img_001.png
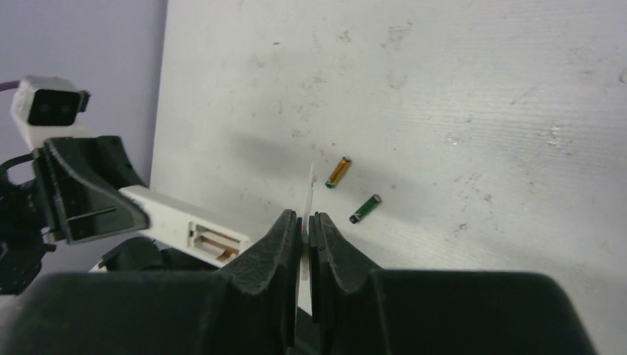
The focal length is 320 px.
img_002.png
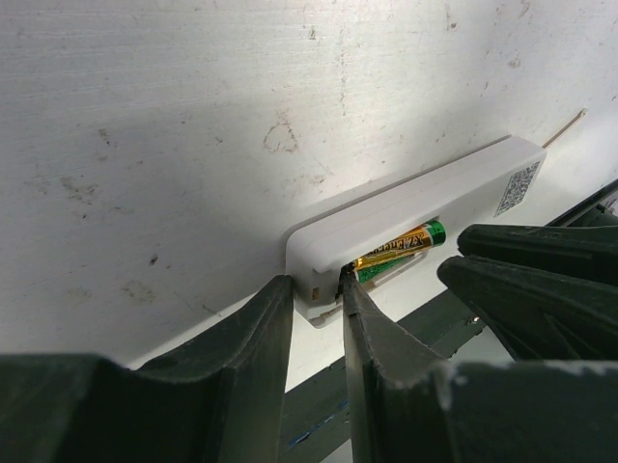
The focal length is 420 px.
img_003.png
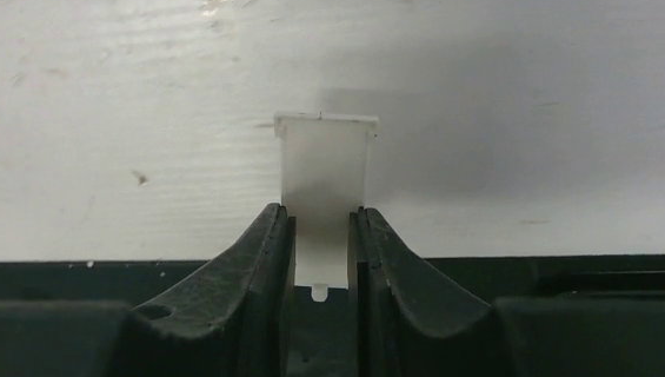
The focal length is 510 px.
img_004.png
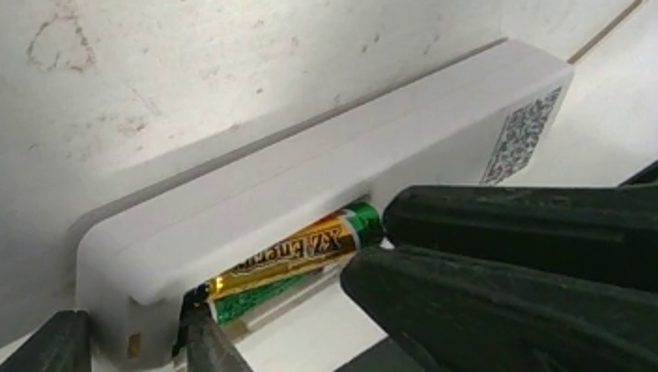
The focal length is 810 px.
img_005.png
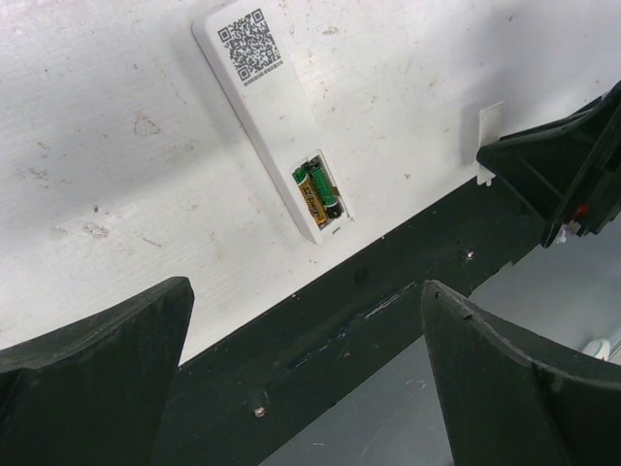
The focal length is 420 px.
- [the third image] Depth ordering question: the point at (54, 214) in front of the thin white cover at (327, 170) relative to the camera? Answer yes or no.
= No
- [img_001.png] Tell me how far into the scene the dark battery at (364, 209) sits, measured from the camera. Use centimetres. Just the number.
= 35.3
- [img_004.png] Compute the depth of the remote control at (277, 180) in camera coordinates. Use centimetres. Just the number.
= 15.9
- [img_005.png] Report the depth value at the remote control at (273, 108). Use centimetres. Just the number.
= 22.6
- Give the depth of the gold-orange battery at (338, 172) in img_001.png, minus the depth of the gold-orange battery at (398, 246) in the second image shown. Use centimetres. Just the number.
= 22.6
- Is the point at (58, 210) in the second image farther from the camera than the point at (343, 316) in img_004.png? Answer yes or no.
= No
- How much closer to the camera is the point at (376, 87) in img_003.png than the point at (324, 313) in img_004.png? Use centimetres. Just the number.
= 9.2
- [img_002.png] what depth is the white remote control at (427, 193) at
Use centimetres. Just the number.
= 16.6
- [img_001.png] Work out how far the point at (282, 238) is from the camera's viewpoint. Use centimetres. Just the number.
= 10.7
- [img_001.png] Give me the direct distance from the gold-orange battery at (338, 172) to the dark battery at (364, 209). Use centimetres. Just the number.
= 5.5
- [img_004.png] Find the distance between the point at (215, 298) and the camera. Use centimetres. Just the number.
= 14.5
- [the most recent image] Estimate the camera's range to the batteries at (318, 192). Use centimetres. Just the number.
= 26.6
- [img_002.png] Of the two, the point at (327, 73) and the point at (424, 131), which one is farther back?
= point at (424, 131)
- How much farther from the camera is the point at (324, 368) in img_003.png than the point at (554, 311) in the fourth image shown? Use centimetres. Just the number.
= 8.9
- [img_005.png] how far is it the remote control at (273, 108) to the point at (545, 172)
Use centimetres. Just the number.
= 18.7
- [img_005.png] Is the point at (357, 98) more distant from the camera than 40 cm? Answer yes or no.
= No
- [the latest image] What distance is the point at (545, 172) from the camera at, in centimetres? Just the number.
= 27.7
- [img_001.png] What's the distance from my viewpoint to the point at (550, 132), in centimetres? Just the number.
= 24.7
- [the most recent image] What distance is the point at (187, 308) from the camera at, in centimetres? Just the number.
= 14.9
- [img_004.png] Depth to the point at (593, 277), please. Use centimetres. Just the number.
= 15.7
